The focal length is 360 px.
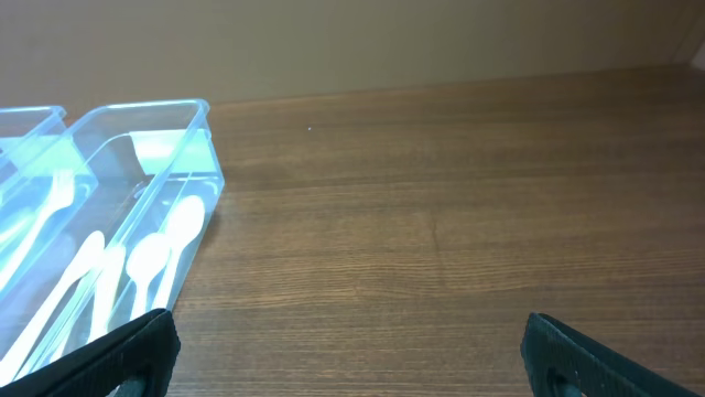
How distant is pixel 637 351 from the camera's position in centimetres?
24.7

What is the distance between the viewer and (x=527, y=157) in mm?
421

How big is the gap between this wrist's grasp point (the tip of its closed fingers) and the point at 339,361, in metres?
0.183

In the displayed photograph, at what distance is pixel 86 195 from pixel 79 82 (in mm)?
250

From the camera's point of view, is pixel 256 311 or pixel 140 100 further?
pixel 140 100

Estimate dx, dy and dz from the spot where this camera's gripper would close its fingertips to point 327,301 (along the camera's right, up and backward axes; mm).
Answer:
(-18, -51, -200)

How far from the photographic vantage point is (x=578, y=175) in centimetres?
39.0

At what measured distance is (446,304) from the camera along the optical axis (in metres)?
0.285

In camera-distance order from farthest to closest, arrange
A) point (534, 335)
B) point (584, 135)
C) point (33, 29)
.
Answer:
point (33, 29), point (584, 135), point (534, 335)

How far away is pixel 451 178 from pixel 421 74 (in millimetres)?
238

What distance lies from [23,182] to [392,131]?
0.429m

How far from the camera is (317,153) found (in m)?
0.457

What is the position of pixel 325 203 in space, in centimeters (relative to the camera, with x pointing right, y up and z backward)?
(-2.5, -0.6, -38.6)

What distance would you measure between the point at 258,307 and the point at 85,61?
0.492 m

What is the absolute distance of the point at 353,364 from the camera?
0.255 meters

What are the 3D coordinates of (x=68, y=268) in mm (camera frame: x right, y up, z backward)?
(-262, -66, -331)

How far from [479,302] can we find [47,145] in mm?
455

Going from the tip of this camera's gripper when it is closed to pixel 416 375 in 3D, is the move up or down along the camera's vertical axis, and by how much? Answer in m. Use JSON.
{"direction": "down", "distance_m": 0.088}

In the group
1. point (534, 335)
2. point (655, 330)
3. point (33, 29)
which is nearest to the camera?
point (534, 335)

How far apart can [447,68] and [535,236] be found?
1.094 feet

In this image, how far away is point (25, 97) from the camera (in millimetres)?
562

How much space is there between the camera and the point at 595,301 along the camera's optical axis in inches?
10.91

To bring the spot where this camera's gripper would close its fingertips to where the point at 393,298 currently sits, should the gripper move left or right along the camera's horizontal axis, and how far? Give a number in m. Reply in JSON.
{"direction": "right", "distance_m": 0.037}

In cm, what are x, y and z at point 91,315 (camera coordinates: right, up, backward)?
(-20.7, -9.5, -28.5)

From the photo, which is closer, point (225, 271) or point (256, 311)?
point (256, 311)

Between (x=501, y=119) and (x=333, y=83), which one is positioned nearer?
(x=501, y=119)

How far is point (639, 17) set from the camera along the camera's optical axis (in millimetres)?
524
